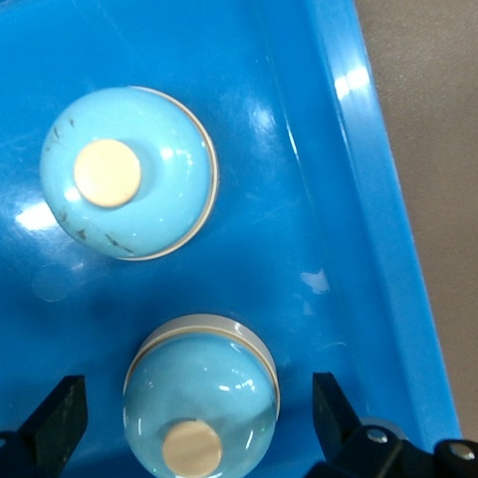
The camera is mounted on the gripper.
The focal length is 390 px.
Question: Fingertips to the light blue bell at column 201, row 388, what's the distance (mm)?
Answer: 35 millimetres.

